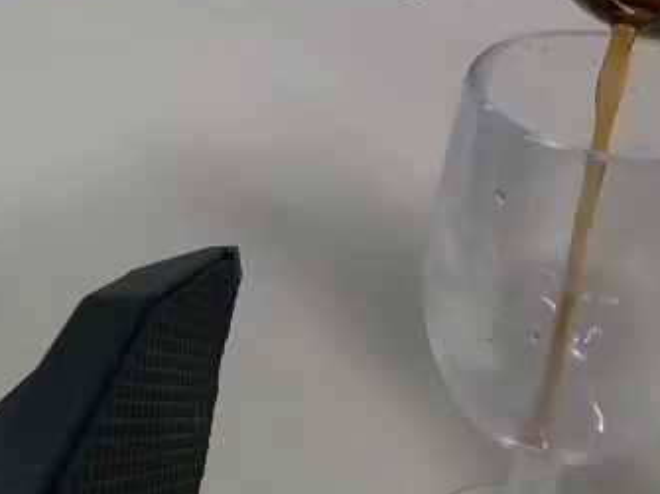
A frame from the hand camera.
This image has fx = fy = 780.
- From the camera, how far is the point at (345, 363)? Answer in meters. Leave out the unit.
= 0.320
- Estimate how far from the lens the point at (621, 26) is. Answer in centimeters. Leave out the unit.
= 15.0
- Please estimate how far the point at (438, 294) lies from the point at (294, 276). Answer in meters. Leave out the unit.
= 0.191
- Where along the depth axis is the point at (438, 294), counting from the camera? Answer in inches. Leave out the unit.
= 6.8
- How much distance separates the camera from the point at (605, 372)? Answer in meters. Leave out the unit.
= 0.157
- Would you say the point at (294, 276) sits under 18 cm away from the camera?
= no
